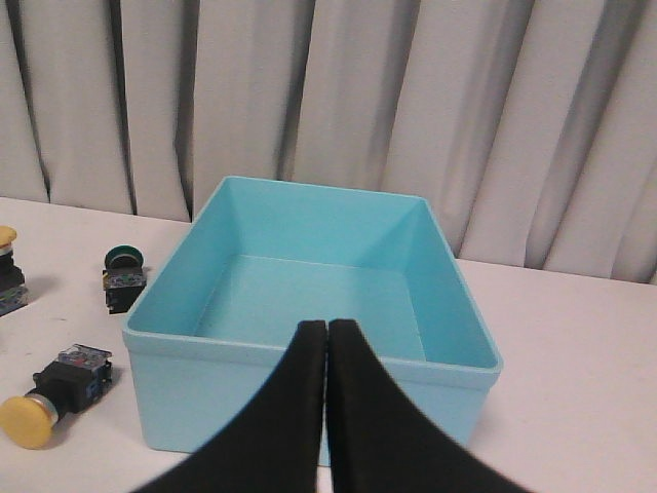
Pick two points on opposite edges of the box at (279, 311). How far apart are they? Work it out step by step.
Real size ~ 24.2 cm
Opposite edges: (129, 316), (475, 306)
Size in pixels = sqrt((475 - 129)**2 + (316 - 306)**2) = 346 px
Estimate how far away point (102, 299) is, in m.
0.511
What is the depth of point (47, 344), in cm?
44.0
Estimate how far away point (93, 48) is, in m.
0.595
